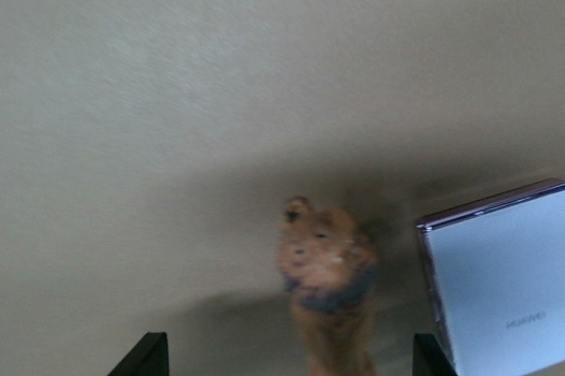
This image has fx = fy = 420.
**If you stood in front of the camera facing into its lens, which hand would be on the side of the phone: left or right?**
left

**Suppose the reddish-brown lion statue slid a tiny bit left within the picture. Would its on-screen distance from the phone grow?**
yes

